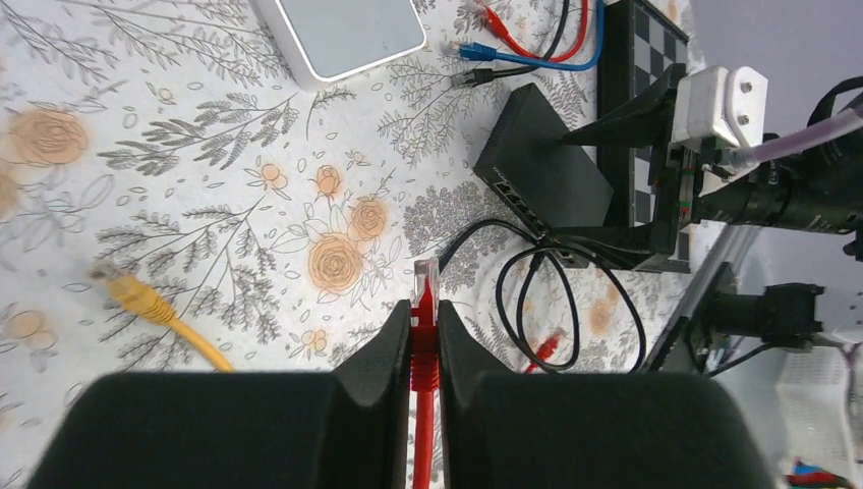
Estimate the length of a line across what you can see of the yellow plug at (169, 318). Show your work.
Real size ≈ 7.3 cm
Edge pixels: (92, 269), (216, 348)
Size in the image = √((216 - 92)² + (348 - 269)²) = 147 px
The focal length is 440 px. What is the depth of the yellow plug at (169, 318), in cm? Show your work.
Depth = focal length · real size / size in the image = 440 · 7.3 / 147 = 21.9 cm
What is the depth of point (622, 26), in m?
0.491
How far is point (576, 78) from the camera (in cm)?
48.0
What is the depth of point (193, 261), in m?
0.243
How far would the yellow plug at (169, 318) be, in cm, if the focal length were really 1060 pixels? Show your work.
Depth = focal length · real size / size in the image = 1060 · 7.3 / 147 = 52.6 cm
